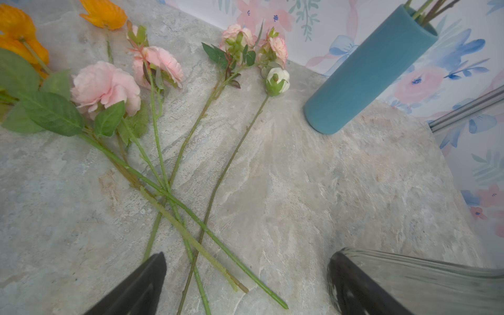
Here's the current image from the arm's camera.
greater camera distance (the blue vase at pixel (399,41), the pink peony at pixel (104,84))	the blue vase
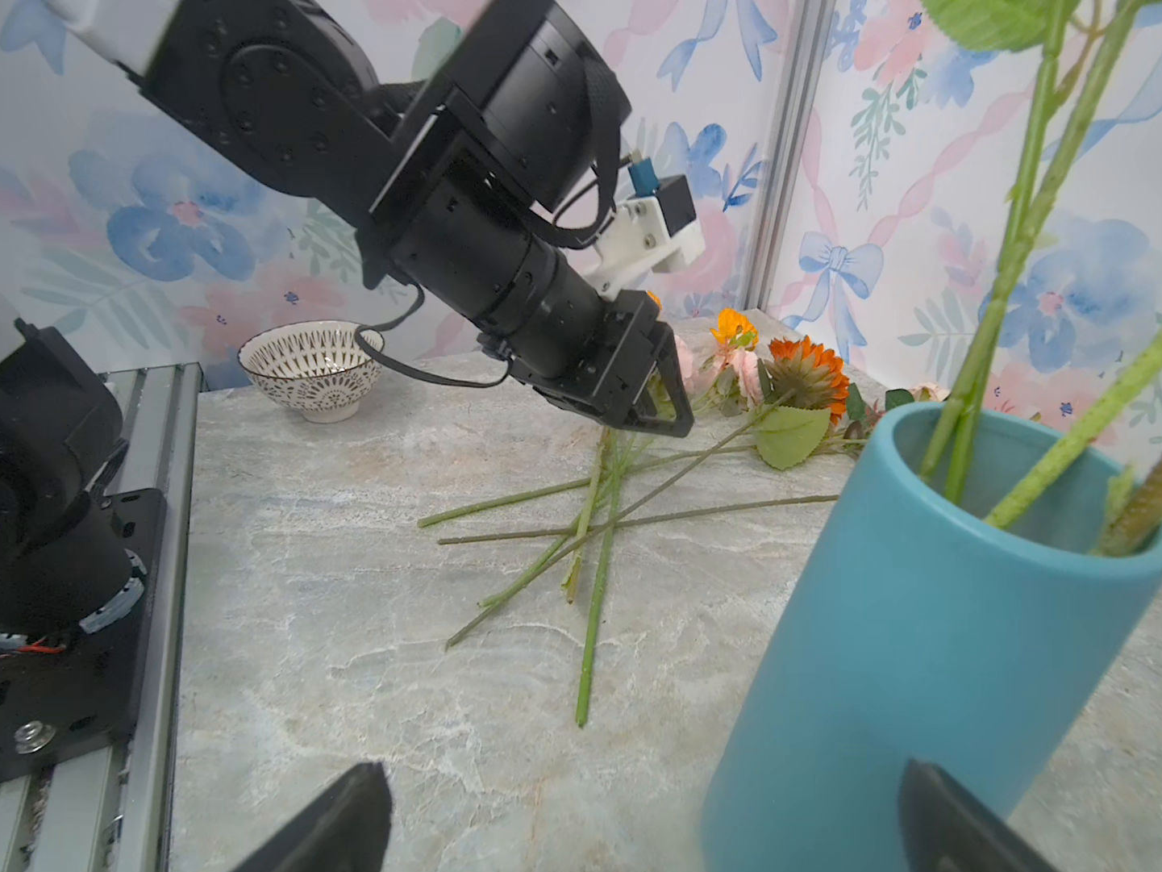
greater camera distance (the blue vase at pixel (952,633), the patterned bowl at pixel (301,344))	the patterned bowl
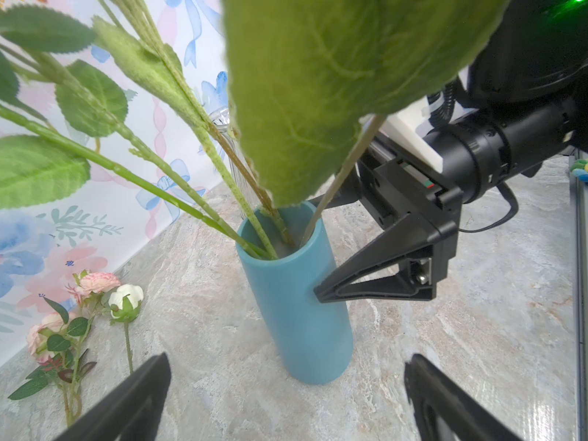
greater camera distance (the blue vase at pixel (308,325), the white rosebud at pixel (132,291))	the white rosebud
